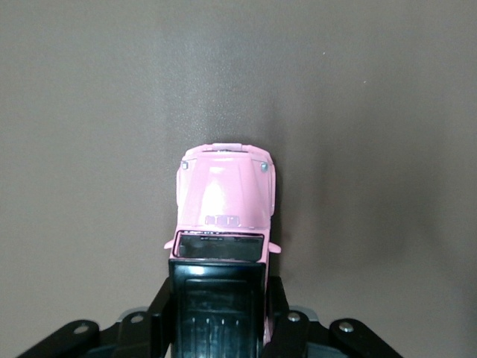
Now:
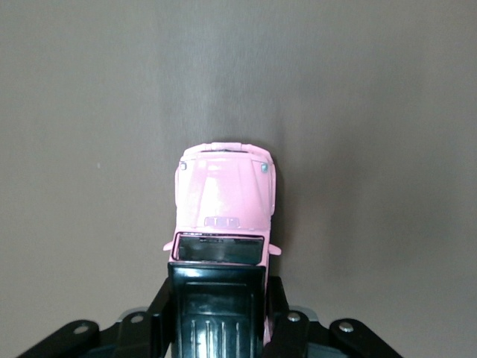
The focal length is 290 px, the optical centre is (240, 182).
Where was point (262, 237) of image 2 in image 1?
moved
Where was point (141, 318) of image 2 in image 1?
on the gripper
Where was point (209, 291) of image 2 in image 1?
moved
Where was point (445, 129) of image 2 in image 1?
out of view
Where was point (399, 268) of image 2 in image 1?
out of view
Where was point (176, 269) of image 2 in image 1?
moved
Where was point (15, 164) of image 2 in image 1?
out of view
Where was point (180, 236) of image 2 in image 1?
moved
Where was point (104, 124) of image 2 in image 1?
out of view
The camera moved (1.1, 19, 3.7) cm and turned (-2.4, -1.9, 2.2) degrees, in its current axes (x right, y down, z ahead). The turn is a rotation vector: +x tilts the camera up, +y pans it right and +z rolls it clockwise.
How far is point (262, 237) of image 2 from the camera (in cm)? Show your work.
Match in image 1: it moved, so can't triangulate
Depth ≈ 12.7 cm
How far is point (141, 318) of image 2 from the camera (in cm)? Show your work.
Match in image 1: it moves with the camera, so can't triangulate
Depth ≈ 11.5 cm
